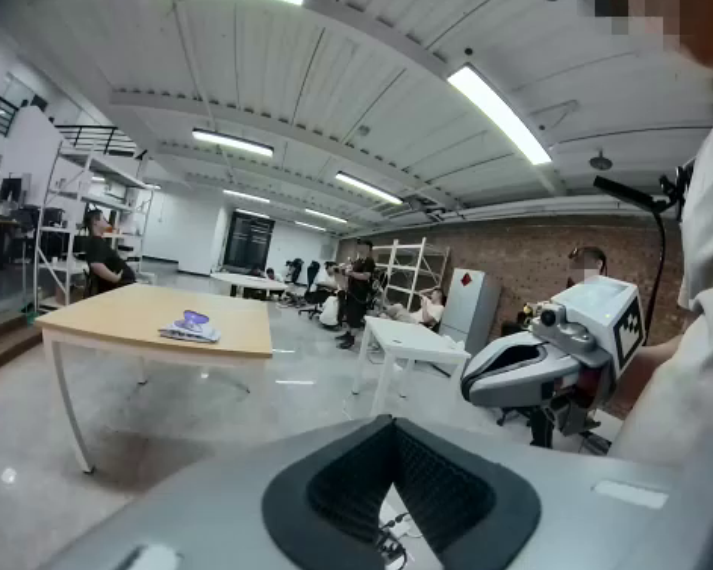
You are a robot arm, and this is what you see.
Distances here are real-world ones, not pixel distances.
The spot at pixel x=329, y=179 lies at a distance from the spot at pixel x=368, y=117 of about 246 cm.
The spot at pixel x=553, y=221 has a depth from the camera of 242 cm.
Of the spot at pixel x=342, y=356 and the spot at pixel x=311, y=219, the one nearer the lens is the spot at pixel x=342, y=356.
Of the spot at pixel x=329, y=179 and the spot at pixel x=320, y=365, nearest the camera position is the spot at pixel x=320, y=365.
In the real scene, the spot at pixel x=320, y=365 and the spot at pixel x=342, y=356 are separated by 53 cm, point to point.
The spot at pixel x=368, y=117 is at a depth of 242 cm.
